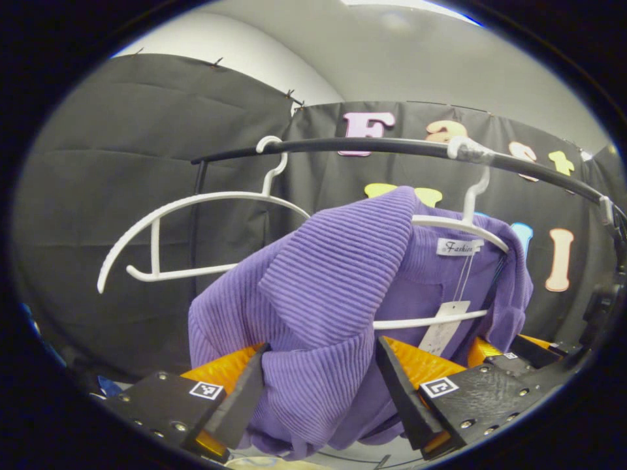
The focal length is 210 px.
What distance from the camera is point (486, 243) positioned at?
154 mm

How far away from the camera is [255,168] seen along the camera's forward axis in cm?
99.7

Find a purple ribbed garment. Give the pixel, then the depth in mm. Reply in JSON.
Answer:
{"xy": [322, 281], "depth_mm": 100}

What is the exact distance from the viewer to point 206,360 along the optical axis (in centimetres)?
10.4

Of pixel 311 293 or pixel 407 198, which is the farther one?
pixel 407 198

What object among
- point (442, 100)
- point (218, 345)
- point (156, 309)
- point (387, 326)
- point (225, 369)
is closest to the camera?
point (225, 369)

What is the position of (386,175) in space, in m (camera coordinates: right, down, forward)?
(0.335, -0.311, 0.888)

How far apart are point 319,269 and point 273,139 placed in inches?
9.49

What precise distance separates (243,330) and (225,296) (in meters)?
0.03

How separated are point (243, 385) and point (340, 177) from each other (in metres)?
1.00

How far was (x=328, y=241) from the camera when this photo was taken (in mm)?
106

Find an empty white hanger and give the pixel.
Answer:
(155, 248)

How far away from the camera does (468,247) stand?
150 mm

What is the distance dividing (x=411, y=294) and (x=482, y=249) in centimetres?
9.6

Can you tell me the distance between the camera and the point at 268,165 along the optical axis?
3.449 ft

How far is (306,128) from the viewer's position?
107.8 cm

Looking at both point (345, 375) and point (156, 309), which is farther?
point (156, 309)

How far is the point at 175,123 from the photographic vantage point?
2.112ft

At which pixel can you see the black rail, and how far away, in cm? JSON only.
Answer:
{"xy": [368, 147], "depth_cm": 20.2}

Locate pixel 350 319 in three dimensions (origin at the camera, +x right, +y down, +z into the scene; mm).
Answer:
(18, 47, 92)
